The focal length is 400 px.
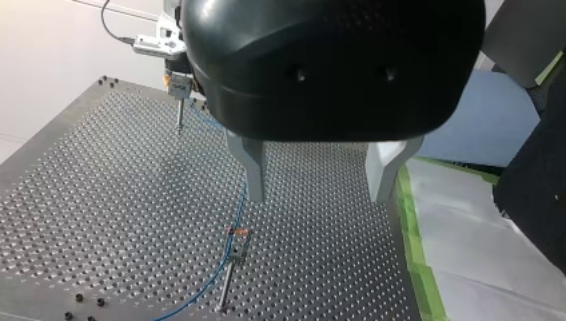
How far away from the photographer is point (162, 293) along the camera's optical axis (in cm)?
61.2

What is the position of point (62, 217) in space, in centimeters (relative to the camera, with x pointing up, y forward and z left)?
(-7.4, 68.4, 37.9)

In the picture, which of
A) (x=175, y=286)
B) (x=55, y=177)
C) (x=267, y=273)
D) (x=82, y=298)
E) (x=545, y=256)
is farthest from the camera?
(x=545, y=256)

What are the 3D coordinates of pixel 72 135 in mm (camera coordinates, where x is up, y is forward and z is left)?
(79, 865, 456)

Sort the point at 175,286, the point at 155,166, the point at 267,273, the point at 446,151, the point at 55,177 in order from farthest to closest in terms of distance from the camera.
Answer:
1. the point at 446,151
2. the point at 155,166
3. the point at 55,177
4. the point at 267,273
5. the point at 175,286

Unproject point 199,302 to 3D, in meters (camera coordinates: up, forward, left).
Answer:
(-0.196, 0.615, 0.133)

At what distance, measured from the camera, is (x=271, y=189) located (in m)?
0.88

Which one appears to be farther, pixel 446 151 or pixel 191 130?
pixel 446 151

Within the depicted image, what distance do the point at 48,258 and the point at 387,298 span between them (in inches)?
21.68

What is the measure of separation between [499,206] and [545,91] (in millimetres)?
547

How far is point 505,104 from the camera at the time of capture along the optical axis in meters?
1.36

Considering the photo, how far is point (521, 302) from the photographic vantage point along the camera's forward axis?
2.580 feet

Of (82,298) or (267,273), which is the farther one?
(267,273)

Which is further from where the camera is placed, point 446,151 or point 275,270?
point 446,151

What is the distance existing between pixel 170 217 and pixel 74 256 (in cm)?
16.8

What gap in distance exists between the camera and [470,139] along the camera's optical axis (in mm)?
1245

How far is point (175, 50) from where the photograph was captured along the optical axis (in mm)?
757

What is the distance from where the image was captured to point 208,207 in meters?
0.79

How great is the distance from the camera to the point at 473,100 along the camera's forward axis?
1.37m

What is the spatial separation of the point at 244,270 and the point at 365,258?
238 mm

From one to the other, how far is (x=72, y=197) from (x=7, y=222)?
10.7cm

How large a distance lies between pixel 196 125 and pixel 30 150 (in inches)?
14.23

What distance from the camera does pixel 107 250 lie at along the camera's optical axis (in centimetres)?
65.1
